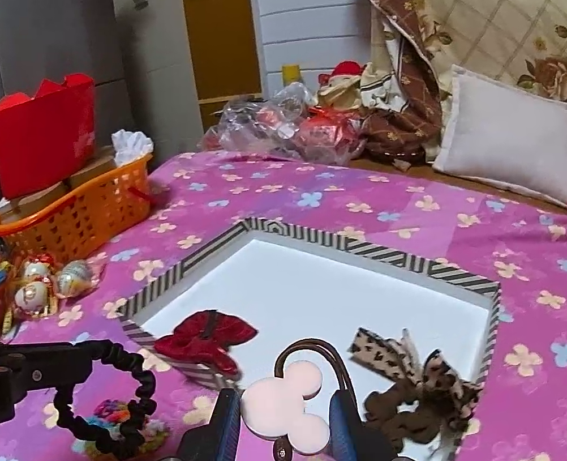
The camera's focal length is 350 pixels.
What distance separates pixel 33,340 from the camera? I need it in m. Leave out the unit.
0.341

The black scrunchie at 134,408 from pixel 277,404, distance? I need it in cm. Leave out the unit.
10.7

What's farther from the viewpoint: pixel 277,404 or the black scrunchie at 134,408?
black scrunchie at 134,408

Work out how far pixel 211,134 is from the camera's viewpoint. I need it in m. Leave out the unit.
1.088

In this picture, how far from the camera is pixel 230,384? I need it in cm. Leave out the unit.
22.6

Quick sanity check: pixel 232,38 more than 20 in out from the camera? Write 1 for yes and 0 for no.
1

